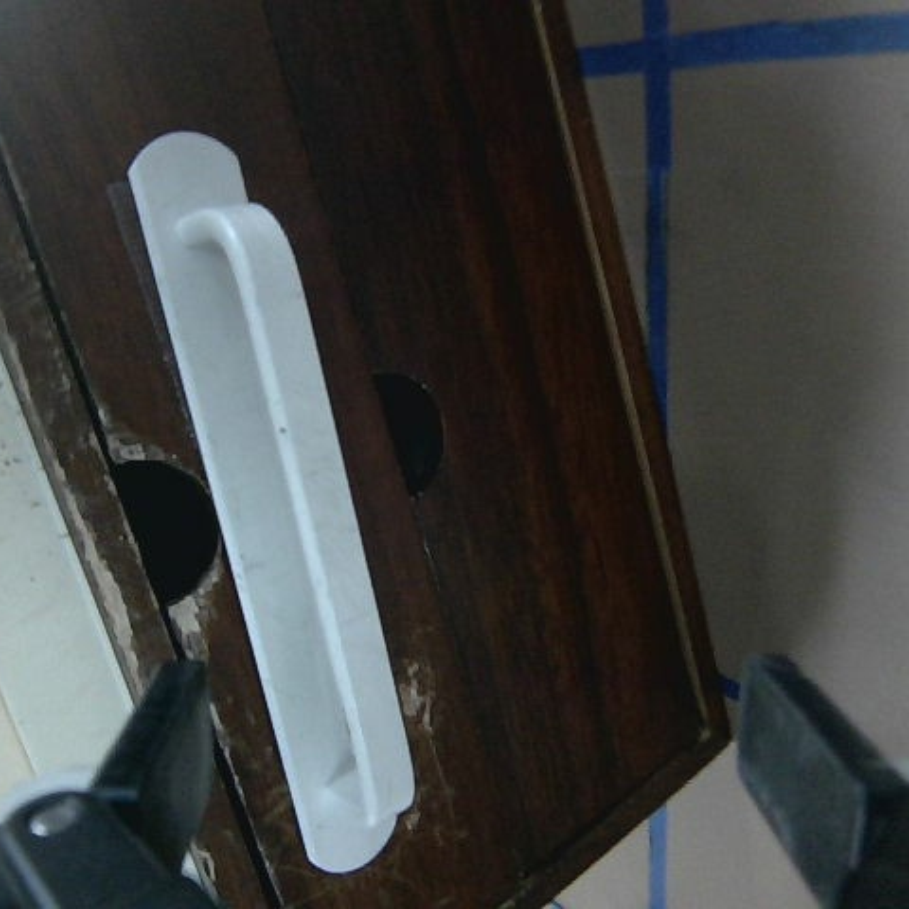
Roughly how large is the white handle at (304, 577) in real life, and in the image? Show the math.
Physical span ≈ 20.5 cm
Opposite edges: (190, 133), (376, 853)
Span in pixels = sqrt((376 - 190)^2 + (853 - 133)^2) = 744 px
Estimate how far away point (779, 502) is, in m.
0.303
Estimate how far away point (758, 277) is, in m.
0.278
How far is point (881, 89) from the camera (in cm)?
22.9
